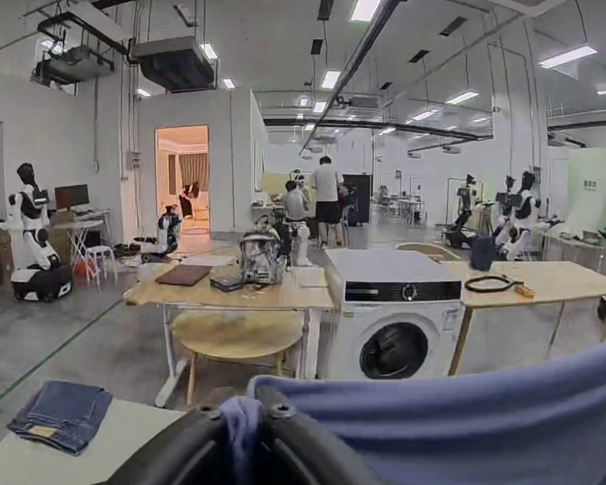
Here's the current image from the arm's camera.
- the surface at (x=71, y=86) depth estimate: 15 ft
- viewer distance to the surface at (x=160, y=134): 20 ft
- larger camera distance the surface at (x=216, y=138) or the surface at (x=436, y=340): The surface at (x=216, y=138)
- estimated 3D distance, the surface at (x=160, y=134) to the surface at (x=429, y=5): 21 ft
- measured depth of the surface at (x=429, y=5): 17 ft
